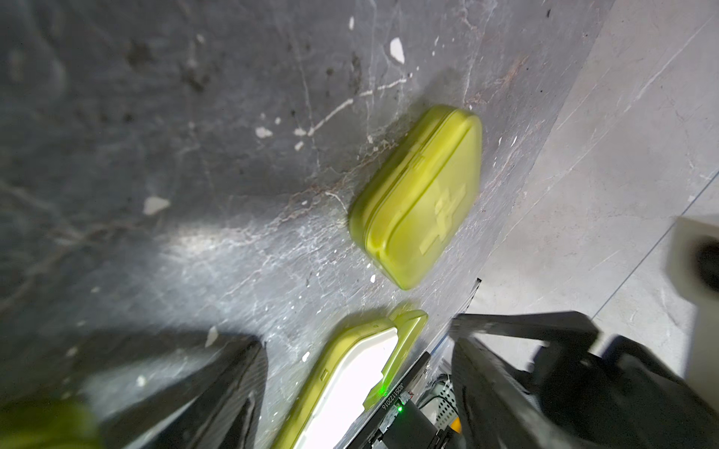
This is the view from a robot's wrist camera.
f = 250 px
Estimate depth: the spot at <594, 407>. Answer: 13.4 centimetres
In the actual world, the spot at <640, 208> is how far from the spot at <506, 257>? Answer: 20.0 centimetres
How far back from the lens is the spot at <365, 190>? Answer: 9.8 centimetres
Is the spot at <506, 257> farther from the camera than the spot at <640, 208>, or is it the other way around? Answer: the spot at <506, 257>
